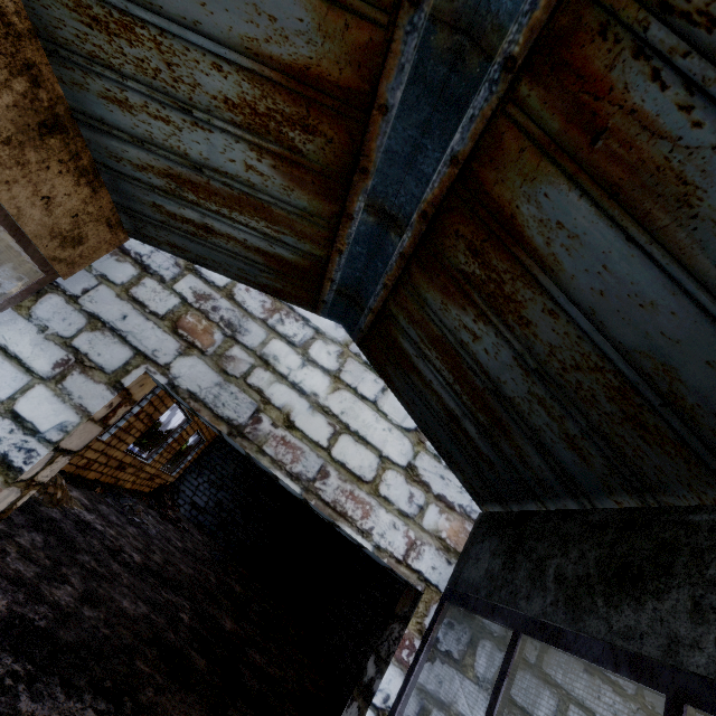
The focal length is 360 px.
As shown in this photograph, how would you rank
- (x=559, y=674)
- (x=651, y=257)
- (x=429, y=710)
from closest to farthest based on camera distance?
(x=651, y=257) → (x=429, y=710) → (x=559, y=674)

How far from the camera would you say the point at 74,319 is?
2.50 meters

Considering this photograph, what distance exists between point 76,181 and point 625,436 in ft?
10.7

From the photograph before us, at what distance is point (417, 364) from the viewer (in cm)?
239

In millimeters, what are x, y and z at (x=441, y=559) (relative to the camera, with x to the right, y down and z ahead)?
(575, 1393, 2469)

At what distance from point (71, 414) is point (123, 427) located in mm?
9293

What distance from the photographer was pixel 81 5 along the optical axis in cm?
149

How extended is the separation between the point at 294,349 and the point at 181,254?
1.17 metres

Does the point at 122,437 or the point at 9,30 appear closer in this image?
the point at 9,30

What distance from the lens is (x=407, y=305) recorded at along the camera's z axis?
7.14 feet

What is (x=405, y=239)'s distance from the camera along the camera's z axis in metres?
1.92

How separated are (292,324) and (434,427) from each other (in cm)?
137

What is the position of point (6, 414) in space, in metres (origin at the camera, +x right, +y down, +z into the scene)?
(-2.14, 0.34, 2.18)

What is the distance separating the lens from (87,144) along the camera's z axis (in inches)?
84.5

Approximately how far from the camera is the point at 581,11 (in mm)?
963

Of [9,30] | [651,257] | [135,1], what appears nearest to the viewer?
[651,257]

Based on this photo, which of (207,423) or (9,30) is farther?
(207,423)

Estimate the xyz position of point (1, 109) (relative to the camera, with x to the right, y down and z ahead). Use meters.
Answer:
(-1.70, -1.19, 1.71)

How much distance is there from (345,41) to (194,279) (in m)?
2.05

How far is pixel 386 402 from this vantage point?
2.84m

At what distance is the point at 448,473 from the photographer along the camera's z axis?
273 centimetres

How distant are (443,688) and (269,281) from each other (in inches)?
116

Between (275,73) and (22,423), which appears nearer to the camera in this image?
(275,73)
